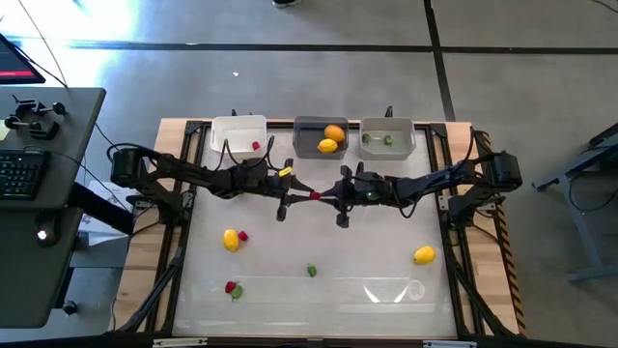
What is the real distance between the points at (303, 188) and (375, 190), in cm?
22.2
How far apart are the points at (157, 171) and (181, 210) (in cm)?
26.2
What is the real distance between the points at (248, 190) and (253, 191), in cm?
1.4
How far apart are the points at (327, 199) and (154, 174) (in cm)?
47.6
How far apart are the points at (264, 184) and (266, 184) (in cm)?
0.8
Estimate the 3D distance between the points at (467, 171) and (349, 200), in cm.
30.2
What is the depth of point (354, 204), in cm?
89.1
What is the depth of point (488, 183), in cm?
67.7
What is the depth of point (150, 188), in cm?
77.2
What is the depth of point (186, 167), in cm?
74.8
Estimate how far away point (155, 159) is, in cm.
73.3
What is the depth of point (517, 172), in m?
0.67
